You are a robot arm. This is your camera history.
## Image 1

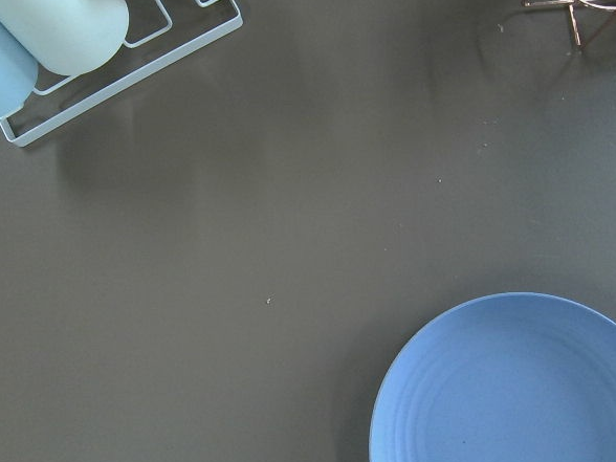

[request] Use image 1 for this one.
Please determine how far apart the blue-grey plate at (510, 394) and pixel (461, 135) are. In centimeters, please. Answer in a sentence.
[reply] As the crow flies, the blue-grey plate at (510, 394) to pixel (461, 135) is 21.0 cm.
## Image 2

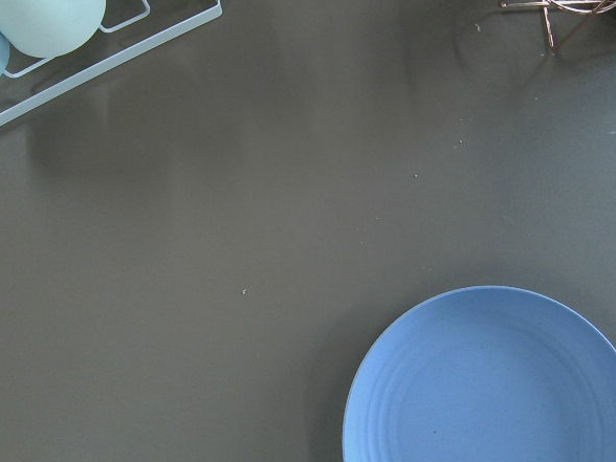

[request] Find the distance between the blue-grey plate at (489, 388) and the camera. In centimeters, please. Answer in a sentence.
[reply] Looking through the camera, the blue-grey plate at (489, 388) is about 38.5 cm away.
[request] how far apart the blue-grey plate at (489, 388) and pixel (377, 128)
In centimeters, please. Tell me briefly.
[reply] Straight-line distance, the blue-grey plate at (489, 388) to pixel (377, 128): 22.9 cm.
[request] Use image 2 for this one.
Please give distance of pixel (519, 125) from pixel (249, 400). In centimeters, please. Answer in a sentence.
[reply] The segment joining pixel (519, 125) and pixel (249, 400) has a length of 32.0 cm.
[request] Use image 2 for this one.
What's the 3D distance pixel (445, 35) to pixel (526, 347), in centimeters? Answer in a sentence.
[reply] As the crow flies, pixel (445, 35) to pixel (526, 347) is 27.2 cm.
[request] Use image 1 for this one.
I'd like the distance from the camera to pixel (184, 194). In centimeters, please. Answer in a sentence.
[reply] The camera is separated from pixel (184, 194) by 41.1 cm.
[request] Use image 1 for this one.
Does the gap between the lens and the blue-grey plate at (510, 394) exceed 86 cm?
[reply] no
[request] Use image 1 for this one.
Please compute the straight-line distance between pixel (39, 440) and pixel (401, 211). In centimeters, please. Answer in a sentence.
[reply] The actual distance between pixel (39, 440) and pixel (401, 211) is close to 34.4 cm.
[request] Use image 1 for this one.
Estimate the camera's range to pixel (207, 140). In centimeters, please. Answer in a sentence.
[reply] Relative to the camera, pixel (207, 140) sits at a depth of 41.7 cm.
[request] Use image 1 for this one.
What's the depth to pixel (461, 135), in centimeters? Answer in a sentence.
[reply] The camera sees pixel (461, 135) at a depth of 41.0 cm.
